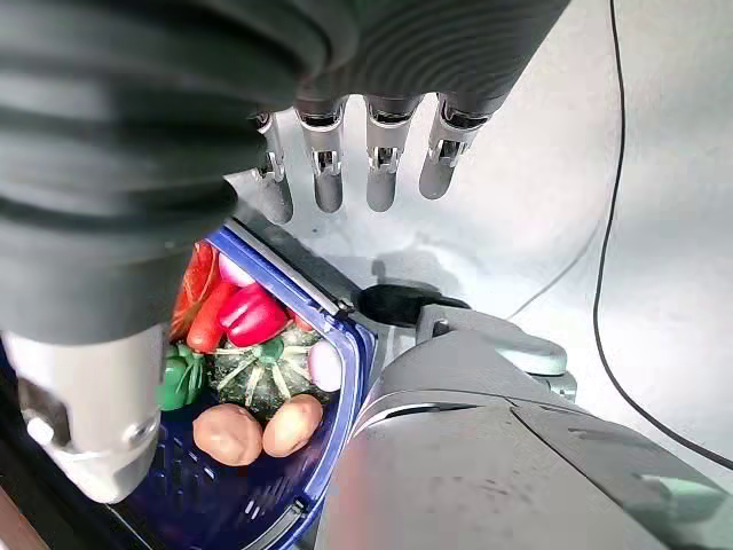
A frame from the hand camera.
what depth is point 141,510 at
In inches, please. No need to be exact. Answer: 15 in.
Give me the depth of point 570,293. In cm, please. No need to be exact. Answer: 60 cm.
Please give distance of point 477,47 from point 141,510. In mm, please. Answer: 468 mm.
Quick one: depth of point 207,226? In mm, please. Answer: 54 mm.
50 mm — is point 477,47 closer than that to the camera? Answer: No.
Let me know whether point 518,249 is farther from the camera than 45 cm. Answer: Yes.
